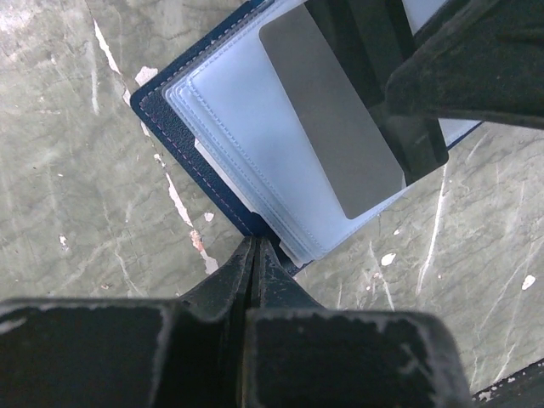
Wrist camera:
### The point at column 51, row 289 — depth, in centimeters? Number only.
13.8

### closer to camera: the point at column 141, row 153 or the point at column 491, row 79?
point at column 491, row 79

### Calculate the distance from the point at column 438, row 62 to the point at column 491, row 79. Measure in centimeters. Number only.
1.5

### how far apart the point at column 85, row 131 and the point at column 203, row 212
Measure in centimeters. Number only.
5.5

